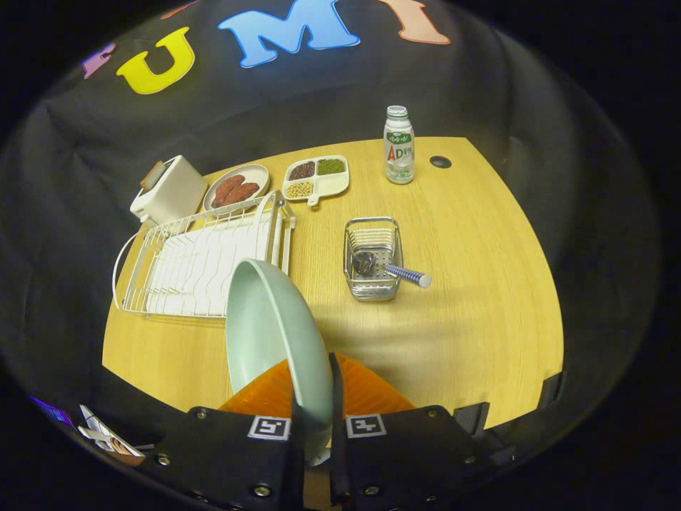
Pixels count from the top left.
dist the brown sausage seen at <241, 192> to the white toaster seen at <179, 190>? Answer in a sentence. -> Measured point to point, the brown sausage seen at <241, 192> and the white toaster seen at <179, 190> are 17.3 cm apart.
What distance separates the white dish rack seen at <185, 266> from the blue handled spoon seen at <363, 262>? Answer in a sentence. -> The Euclidean distance from the white dish rack seen at <185, 266> to the blue handled spoon seen at <363, 262> measures 39.0 cm.
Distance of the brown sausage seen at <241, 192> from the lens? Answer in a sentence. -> Seen from the camera, the brown sausage seen at <241, 192> lies at a depth of 52.9 cm.
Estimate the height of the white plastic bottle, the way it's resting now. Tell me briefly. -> The white plastic bottle rises 18.6 cm from the table.
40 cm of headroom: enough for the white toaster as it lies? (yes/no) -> Yes.
